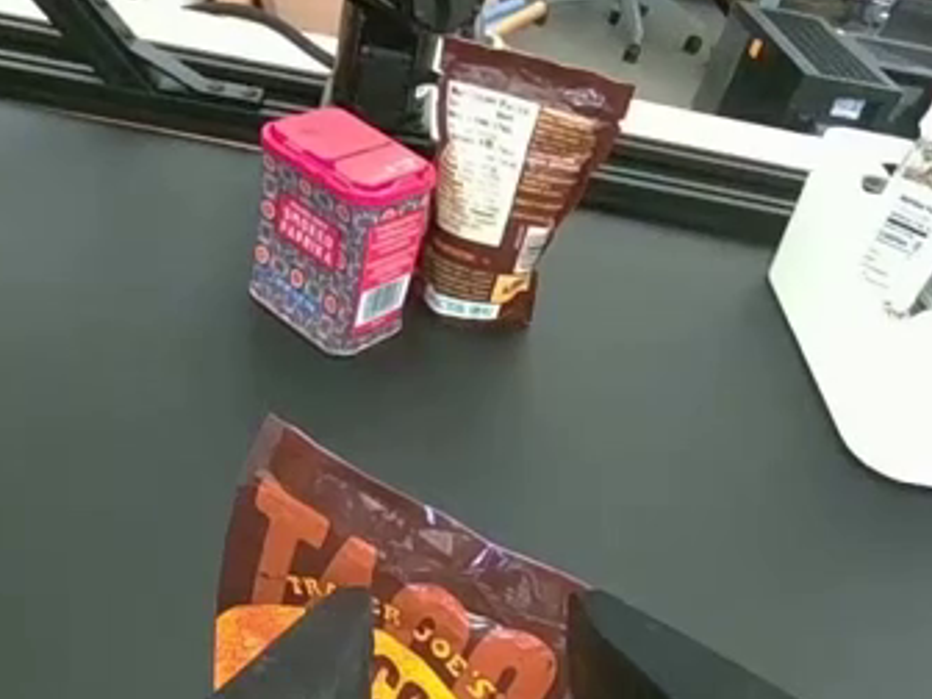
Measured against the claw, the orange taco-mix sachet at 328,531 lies left.
